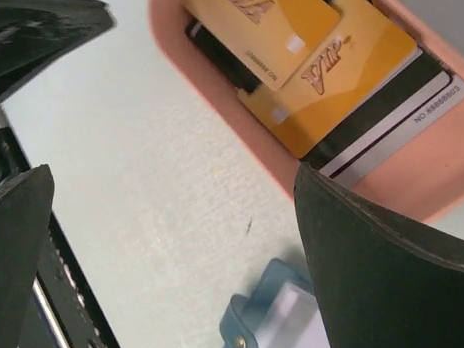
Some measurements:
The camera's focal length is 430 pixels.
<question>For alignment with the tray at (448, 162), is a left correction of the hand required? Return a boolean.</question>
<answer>false</answer>
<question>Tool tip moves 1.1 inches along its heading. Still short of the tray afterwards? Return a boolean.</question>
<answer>true</answer>
